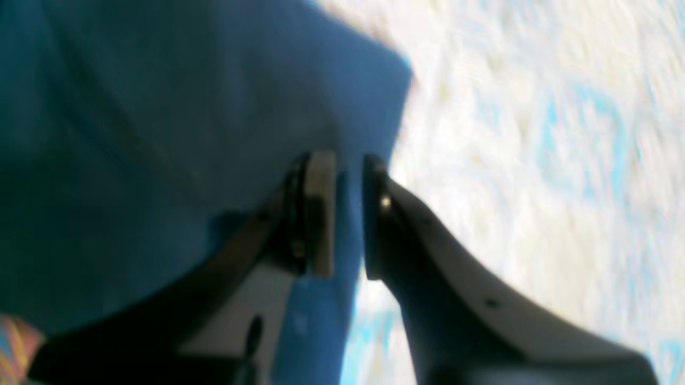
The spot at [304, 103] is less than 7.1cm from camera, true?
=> No
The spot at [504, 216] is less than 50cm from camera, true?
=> Yes
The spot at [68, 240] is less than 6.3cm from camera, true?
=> No
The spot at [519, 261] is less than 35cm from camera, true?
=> Yes
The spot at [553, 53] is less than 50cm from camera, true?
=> Yes
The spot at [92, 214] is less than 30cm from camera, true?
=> Yes
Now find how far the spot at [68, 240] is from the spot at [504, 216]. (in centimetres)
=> Around 26.2cm
